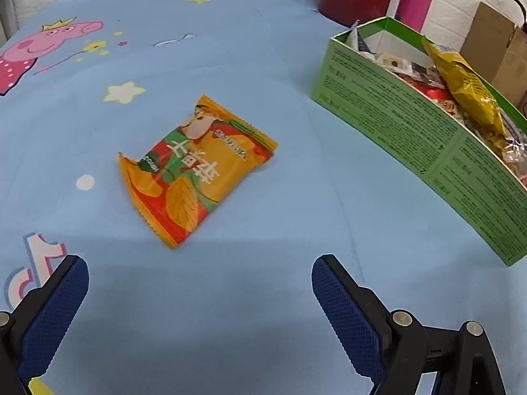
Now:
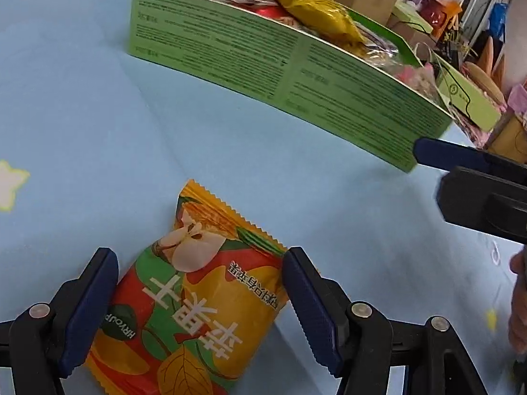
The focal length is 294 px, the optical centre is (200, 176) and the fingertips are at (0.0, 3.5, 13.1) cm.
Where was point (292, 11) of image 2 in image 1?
[455, 96]
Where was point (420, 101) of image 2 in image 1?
out of view
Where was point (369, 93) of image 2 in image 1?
[499, 190]
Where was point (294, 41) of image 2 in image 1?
[454, 131]
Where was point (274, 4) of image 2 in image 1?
[442, 87]
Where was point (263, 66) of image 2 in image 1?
[425, 145]
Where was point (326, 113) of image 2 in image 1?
[462, 198]
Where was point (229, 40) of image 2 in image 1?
[404, 115]
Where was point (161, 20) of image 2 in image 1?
[349, 79]
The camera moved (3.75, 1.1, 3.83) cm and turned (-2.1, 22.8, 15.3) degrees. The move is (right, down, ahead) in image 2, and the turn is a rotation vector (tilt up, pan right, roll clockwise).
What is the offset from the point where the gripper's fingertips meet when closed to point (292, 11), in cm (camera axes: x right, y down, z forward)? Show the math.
In image 1: (455, 96)
Lens distortion: too large to triangulate
Estimated depth ≈ 20.4 cm
Right of the camera ≈ 7.5 cm
Down from the camera ≈ -13.4 cm
From the fingertips = (right, down, depth) − fingertips = (7.5, -13.4, 20.4) − (0.0, 3.5, 13.1) = (7.5, -16.9, 7.3) cm
Would closing now pinch that exact spot? no
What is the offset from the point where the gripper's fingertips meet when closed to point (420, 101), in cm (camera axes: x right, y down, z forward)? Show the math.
In image 1: out of view, so can't triangulate
Estimated depth ≈ 17.1 cm
Right of the camera ≈ 16.7 cm
Down from the camera ≈ -5.7 cm
From the fingertips = (right, down, depth) − fingertips = (16.7, -5.7, 17.1) − (0.0, 3.5, 13.1) = (16.7, -9.2, 4.0) cm
Would closing now pinch that exact spot? no
